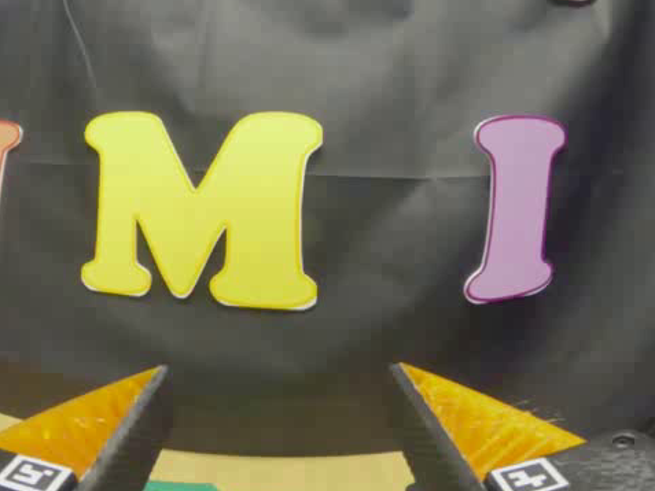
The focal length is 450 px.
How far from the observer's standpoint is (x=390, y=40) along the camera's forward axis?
0.633 m

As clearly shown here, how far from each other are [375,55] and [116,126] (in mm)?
427

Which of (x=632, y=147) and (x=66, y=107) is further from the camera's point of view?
(x=632, y=147)

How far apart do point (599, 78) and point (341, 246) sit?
1.917ft

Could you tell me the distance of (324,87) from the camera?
0.619 metres

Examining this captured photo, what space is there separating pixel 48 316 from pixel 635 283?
3.243ft

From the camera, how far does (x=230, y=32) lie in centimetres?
61.1

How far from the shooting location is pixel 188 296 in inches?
23.71

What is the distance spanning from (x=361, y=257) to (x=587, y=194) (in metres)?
0.404

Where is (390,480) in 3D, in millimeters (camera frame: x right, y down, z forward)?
(117, 464, 652)

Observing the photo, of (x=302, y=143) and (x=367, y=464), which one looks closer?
(x=302, y=143)

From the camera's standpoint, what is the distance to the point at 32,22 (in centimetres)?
56.2

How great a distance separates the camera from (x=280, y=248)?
60.6 centimetres

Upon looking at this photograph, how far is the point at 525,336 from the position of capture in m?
0.666

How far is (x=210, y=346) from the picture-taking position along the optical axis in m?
0.609

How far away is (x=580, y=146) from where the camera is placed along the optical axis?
2.101 ft

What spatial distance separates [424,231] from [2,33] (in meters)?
0.844

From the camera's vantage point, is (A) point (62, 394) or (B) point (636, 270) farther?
(B) point (636, 270)

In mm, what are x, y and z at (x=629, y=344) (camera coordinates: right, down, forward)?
(565, 238, 664)

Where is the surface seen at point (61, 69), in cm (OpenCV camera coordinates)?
(-44.2, -31.8, 57.5)

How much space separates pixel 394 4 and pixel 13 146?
2.296 feet
